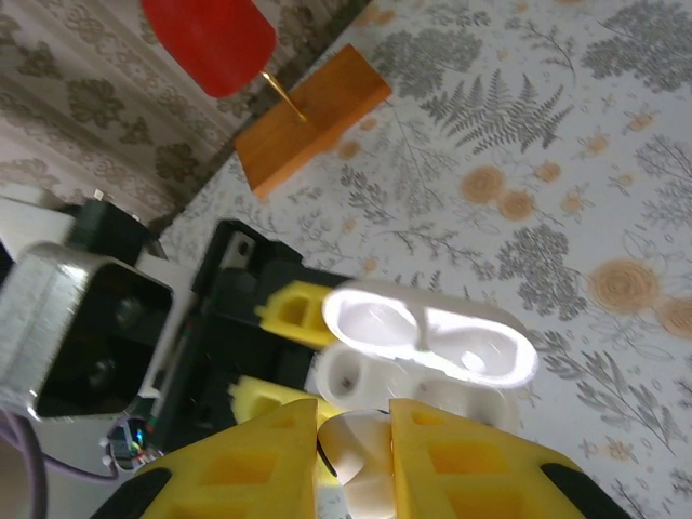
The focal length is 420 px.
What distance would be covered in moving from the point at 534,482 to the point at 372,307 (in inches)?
2.73

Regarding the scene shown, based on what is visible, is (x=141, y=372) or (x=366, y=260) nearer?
(x=141, y=372)

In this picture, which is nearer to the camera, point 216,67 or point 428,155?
point 216,67

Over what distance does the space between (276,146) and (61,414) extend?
0.484m

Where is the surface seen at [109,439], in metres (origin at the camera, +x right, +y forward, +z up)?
(-0.284, 0.496, -0.214)

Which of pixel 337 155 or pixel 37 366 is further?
pixel 337 155

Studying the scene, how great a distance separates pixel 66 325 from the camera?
10.0 cm

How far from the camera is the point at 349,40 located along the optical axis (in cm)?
59.9

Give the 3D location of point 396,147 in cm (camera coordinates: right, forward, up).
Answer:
(5.2, 46.7, 12.3)

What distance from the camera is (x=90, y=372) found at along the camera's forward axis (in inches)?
4.35

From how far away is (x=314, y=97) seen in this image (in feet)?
1.814

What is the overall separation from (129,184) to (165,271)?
57.3 cm

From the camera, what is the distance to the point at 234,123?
688mm

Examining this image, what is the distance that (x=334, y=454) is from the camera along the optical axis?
8.4 centimetres

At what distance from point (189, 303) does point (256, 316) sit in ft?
0.120

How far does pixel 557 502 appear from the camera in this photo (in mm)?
54

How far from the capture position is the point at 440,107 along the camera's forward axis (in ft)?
1.506

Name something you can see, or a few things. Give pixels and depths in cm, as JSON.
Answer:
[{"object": "open case", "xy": [433, 350], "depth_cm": 11.8}, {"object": "white earbud", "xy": [362, 460], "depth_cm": 8.2}]
